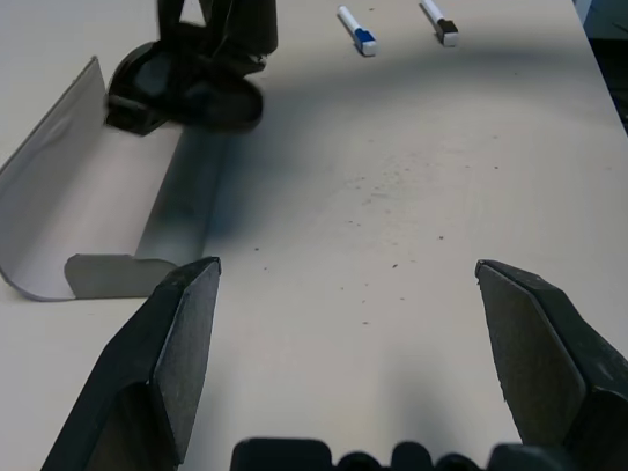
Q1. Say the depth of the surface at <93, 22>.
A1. 19.2 in

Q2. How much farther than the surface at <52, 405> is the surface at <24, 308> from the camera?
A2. 1.4 in

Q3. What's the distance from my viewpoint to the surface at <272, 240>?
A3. 8.9 in

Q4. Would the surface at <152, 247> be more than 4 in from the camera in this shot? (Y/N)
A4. Y

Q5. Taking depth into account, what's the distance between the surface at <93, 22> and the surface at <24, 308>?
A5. 15.9 in

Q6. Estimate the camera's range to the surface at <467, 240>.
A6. 8.5 in

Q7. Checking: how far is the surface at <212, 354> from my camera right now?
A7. 7.2 in

